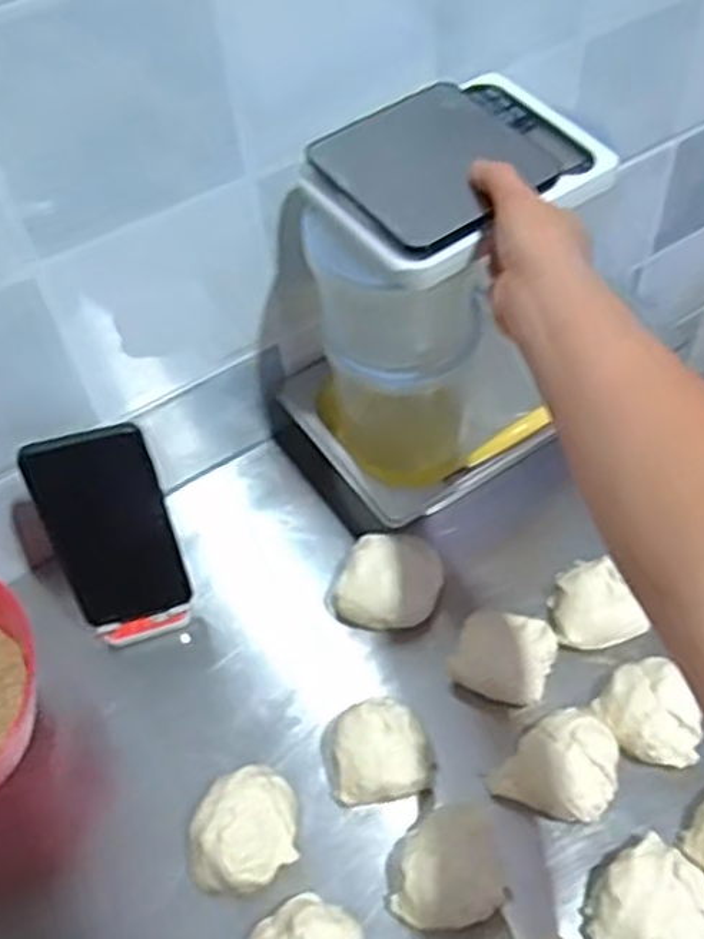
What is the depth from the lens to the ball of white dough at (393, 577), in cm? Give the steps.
Edges: (331, 583), (444, 583)
Real size parallel to the image plane ≈ 8.3 cm
Apparent size = 444 - 331 = 113 px
Focal length ≈ 910 px
Depth = focal length * real size / apparent size = 910 * 8.3 / 113 = 66.8 cm
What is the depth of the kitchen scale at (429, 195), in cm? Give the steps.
Edges: (298, 189), (618, 159)
Real size parallel to the image plane ≈ 20.6 cm
Apparent size = sqrt((618 - 298)^2 + (189 - 159)^2) = 321 px
Depth = focal length * real size / apparent size = 910 * 20.6 / 321 = 58.4 cm
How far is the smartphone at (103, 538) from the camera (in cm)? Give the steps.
Edges: (74, 433), (135, 620)
Real size parallel to the image plane ≈ 13.4 cm
Apparent size = sqrt((135 - 74)^2 + (620 - 433)^2) = 197 px
Depth = focal length * real size / apparent size = 910 * 13.4 / 197 = 61.9 cm
